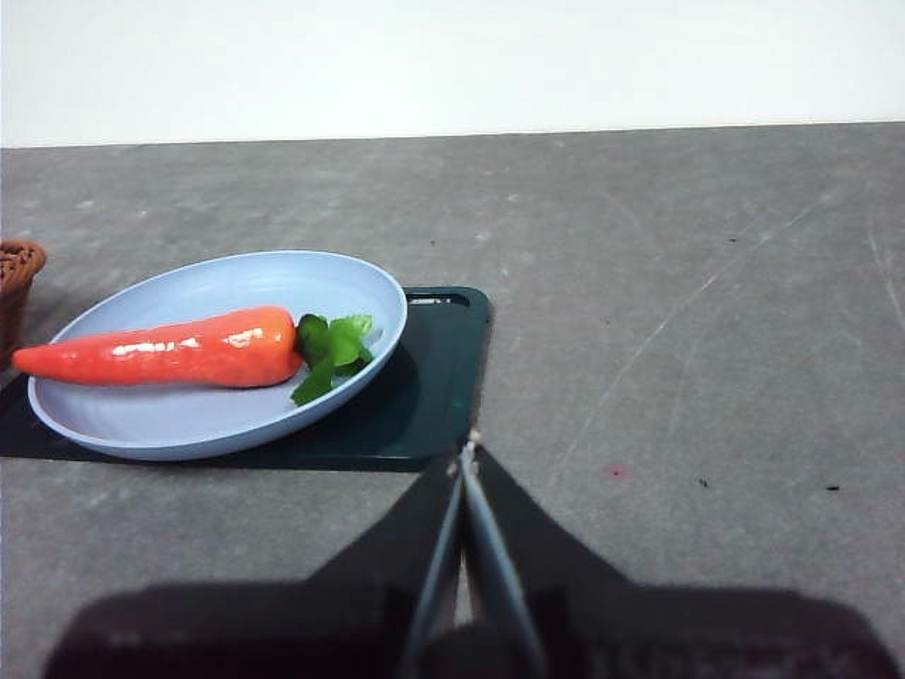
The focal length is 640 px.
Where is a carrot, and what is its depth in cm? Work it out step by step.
Position in the image: (243, 347)
Opposite edges: (59, 379), (296, 340)
Size in pixels = sqrt((296 - 59)^2 + (379 - 340)^2) = 240 px
True size ≈ 11.9 cm
Depth = focal length * true size / size in pixels = 640 * 11.9 / 240 = 31.7 cm
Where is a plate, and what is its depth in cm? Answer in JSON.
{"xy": [149, 420], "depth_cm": 33.1}
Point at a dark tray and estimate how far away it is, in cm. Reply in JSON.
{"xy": [413, 410], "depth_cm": 32.7}
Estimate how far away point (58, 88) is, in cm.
78.7
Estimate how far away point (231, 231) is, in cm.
55.9
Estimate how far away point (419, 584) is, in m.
0.079
